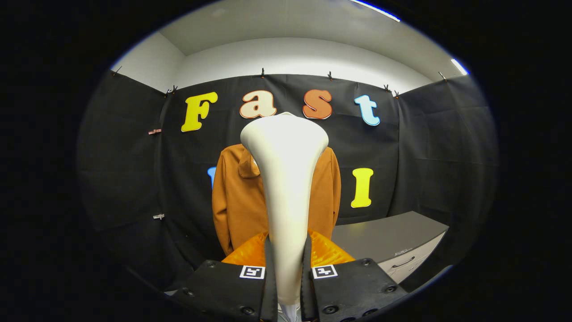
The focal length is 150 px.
Relative to the camera, the steamer near column 286, row 179 sits at a depth of 110 millimetres.
For point column 340, row 264 versus point column 249, row 235, the deeper object is point column 249, row 235.
The depth of point column 397, row 133 is 923 millimetres.
Between point column 222, row 204 and point column 401, row 136, the object deeper in the scene is point column 401, row 136.
The direct distance between point column 340, row 264 and the steamer near column 286, row 179 works out to 79 millimetres.
Measured from the camera, point column 216, row 106 is 809 millimetres away.
Seen from the camera, point column 332, row 225 lies at a depth of 443 millimetres.
Point column 216, row 106 and point column 222, row 204 are 762 millimetres apart.
